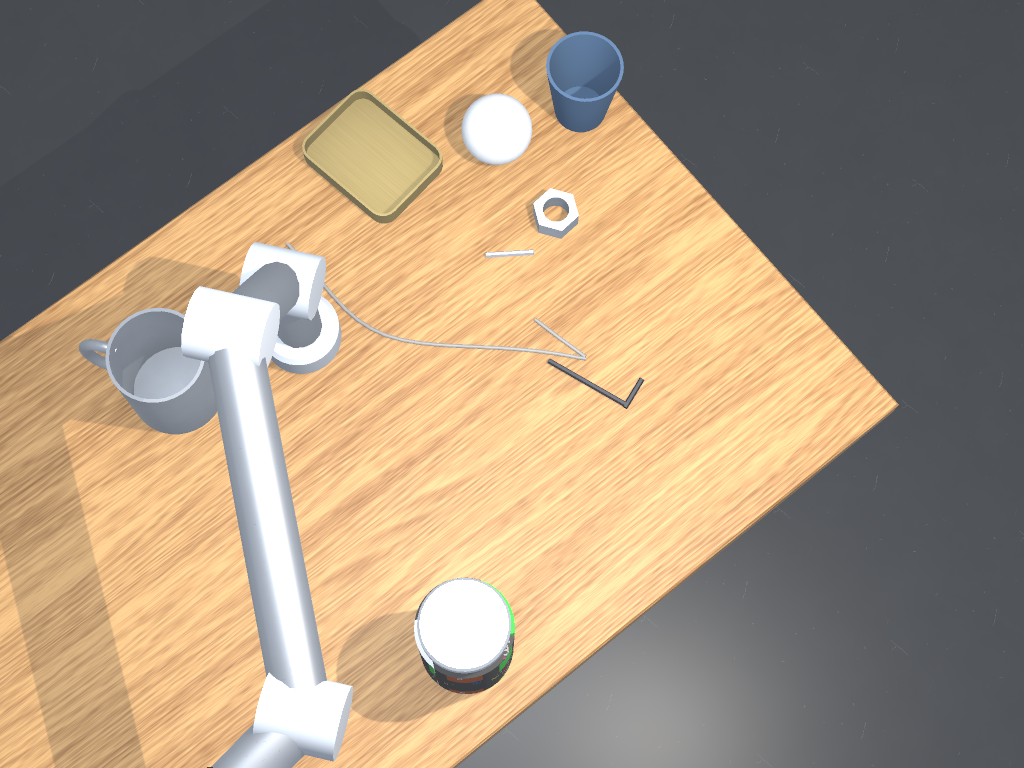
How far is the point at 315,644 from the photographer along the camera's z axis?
1197 millimetres

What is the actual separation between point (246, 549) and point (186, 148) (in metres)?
1.264

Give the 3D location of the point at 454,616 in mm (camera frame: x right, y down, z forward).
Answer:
(-46, 185, 1322)

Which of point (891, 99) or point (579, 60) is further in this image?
point (891, 99)

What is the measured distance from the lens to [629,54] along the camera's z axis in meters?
2.403

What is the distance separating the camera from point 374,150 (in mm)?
1590

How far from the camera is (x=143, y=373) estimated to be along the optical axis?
1523 millimetres

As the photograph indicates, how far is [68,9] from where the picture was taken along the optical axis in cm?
241.5

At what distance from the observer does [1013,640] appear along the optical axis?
2.167 m

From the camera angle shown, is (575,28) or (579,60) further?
(575,28)

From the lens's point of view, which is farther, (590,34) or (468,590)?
(590,34)

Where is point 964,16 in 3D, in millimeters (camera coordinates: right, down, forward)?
(660, -536, 2426)

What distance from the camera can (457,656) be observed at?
4.308 feet

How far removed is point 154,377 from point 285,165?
0.788 ft

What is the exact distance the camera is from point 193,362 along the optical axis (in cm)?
152.7

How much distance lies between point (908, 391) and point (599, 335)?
856 millimetres

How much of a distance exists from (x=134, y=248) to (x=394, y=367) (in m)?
0.272

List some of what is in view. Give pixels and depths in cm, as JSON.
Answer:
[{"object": "nut", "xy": [560, 201], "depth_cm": 156.6}]
